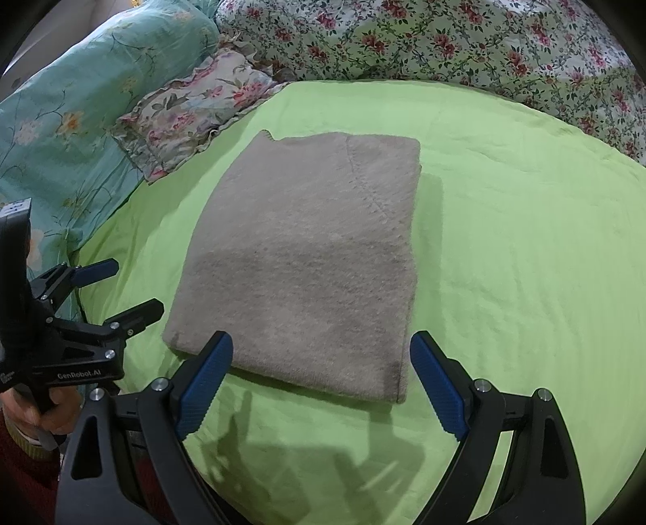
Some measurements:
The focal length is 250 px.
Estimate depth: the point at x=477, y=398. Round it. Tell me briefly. Looking through the camera, the point at x=477, y=398 is about 6 cm away.
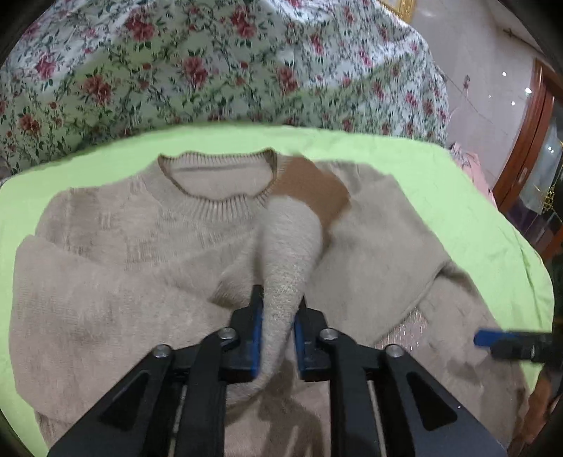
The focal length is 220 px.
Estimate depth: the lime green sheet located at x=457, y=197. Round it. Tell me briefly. Looking through the camera, the lime green sheet located at x=457, y=197 is about 39 cm away.
